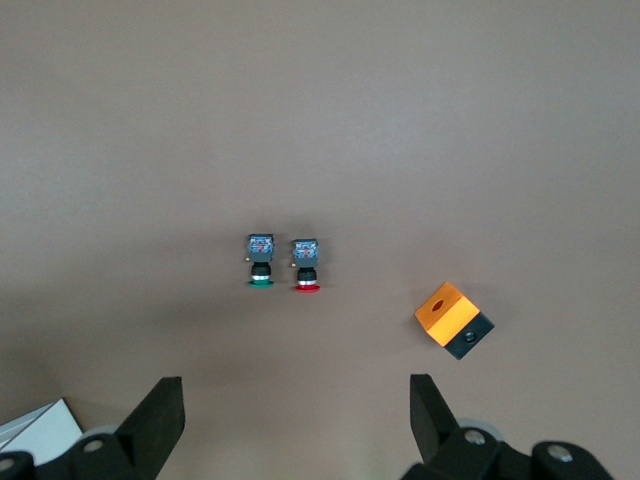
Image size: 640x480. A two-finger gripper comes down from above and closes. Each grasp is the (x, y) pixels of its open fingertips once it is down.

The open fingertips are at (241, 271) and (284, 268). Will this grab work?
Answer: Yes

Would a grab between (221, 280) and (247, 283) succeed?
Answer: No

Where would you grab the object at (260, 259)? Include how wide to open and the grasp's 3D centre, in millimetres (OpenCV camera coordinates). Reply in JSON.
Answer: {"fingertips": [[245, 258], [280, 259]], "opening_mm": 54, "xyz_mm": [-90, 26, 587]}

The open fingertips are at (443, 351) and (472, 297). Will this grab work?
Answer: Yes

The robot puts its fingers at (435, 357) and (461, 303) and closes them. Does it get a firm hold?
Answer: No

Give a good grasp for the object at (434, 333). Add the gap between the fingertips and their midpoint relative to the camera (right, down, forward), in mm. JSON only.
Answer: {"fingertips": [[433, 342], [477, 300]], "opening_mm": 87, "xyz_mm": [193, 117, 560]}

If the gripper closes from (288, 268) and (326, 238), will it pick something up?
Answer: Yes

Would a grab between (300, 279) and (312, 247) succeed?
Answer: No

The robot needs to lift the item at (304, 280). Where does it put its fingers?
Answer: [[289, 263], [324, 263]]

